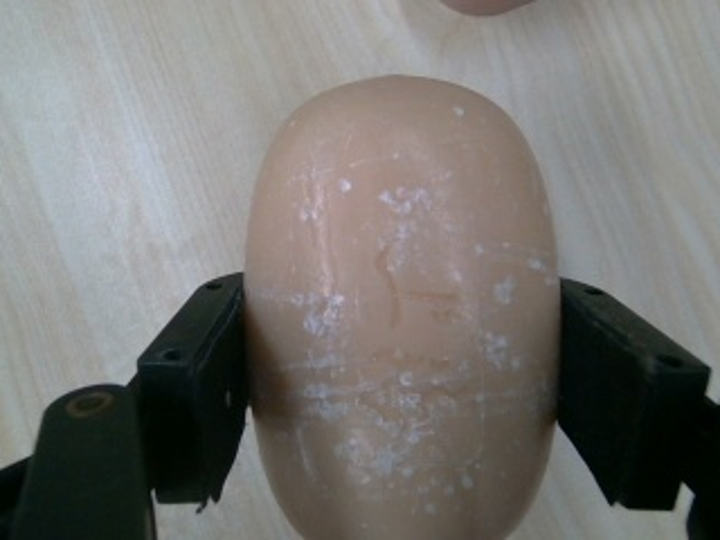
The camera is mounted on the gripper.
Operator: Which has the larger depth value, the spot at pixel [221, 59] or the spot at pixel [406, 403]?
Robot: the spot at pixel [221, 59]
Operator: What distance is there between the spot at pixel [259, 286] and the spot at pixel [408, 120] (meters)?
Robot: around 0.035m
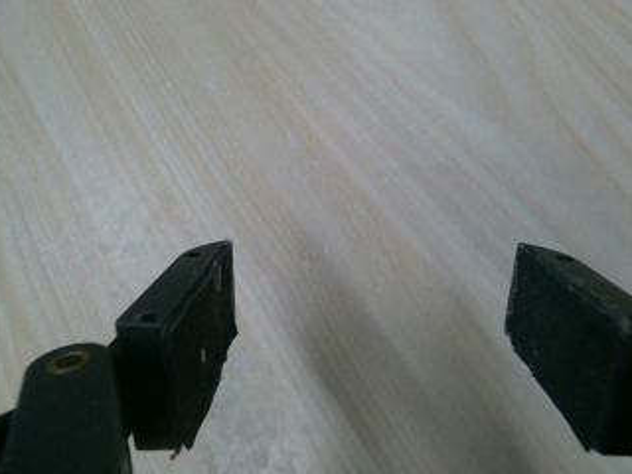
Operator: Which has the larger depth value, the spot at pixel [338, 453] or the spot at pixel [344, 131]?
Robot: the spot at pixel [344, 131]
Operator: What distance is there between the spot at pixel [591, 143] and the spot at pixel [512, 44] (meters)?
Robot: around 0.042m
